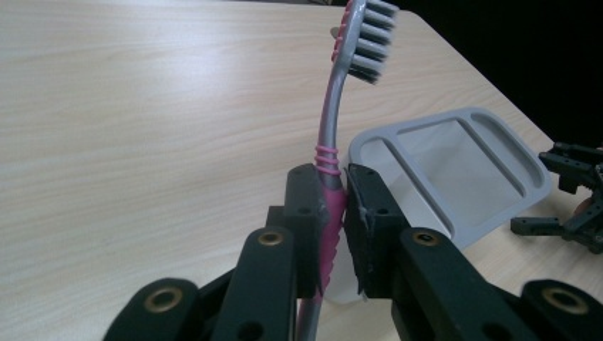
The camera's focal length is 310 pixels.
How far is the surface at x=315, y=74 from where the picture was taken?
A: 3766 millimeters
B: 1757 millimeters
C: 383 millimeters
D: 820 millimeters
C

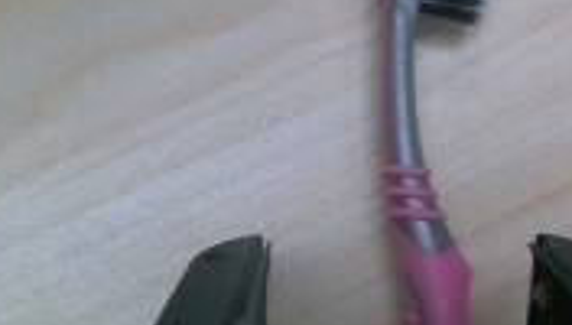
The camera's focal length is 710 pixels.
How far is the surface at x=186, y=190 from where the picture was taken?
A: 247 millimeters
B: 121 millimeters
C: 507 millimeters
D: 1037 millimeters
B

